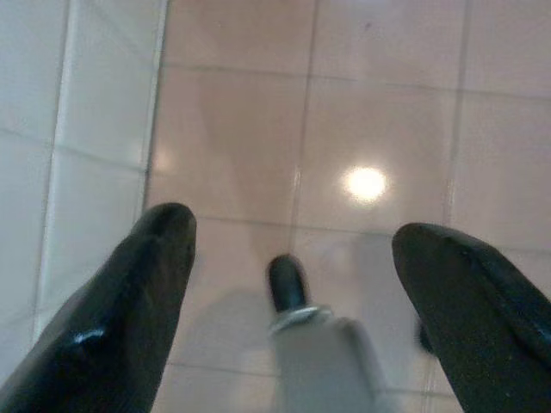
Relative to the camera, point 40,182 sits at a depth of 0.416 m.
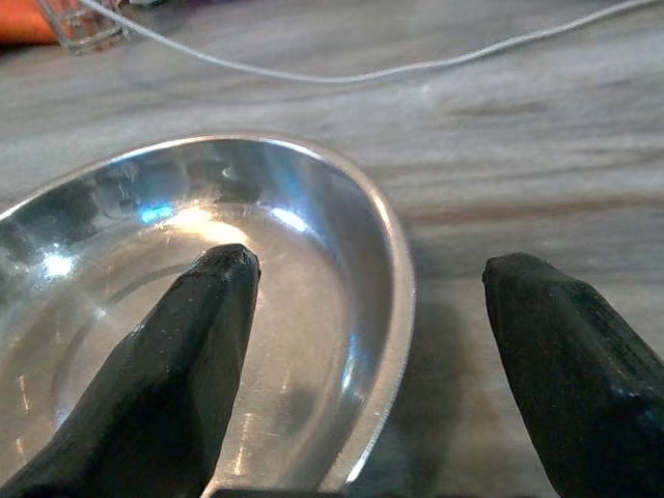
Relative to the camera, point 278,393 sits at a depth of 0.117 m.
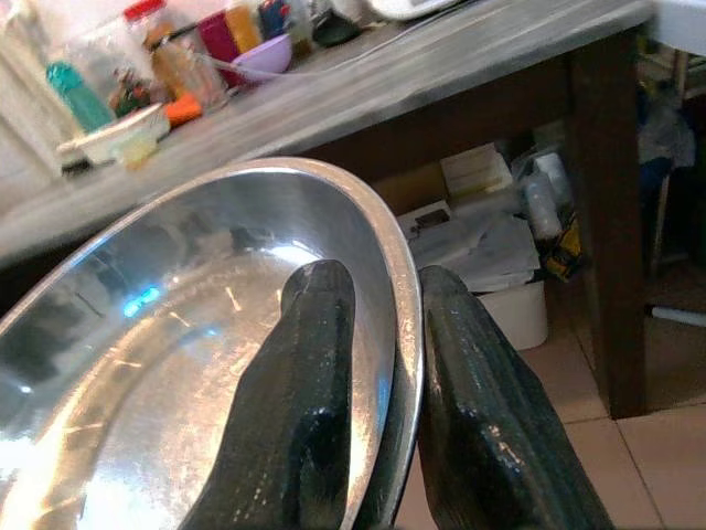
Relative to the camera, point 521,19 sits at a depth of 0.552 m.
